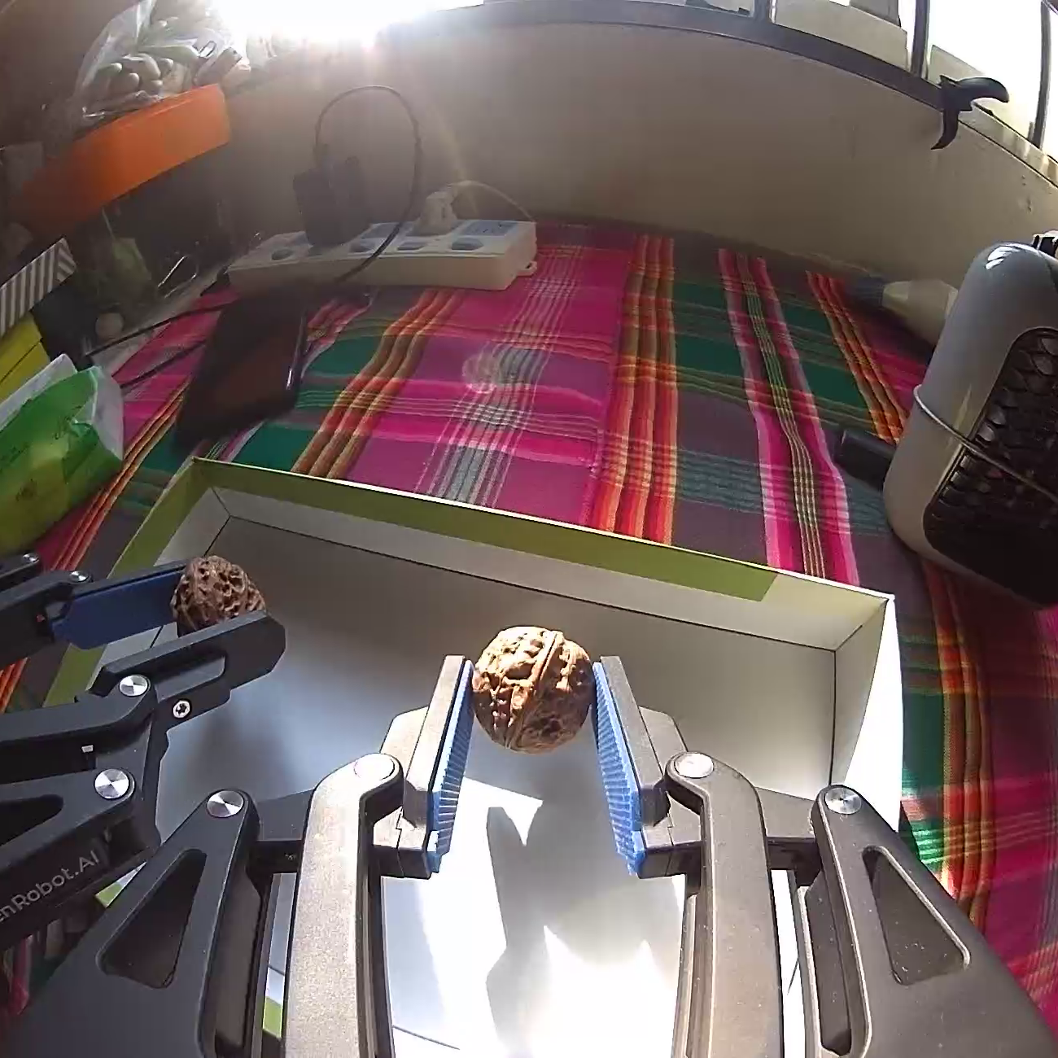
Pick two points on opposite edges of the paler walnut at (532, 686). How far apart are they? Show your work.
Physical size ≈ 3.0 cm
Edge pixels: (532, 626), (532, 754)
Apparent size = 754 − 626 = 128 px
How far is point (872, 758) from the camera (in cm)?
9.8
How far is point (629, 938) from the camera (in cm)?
9.8
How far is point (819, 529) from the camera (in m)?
0.17
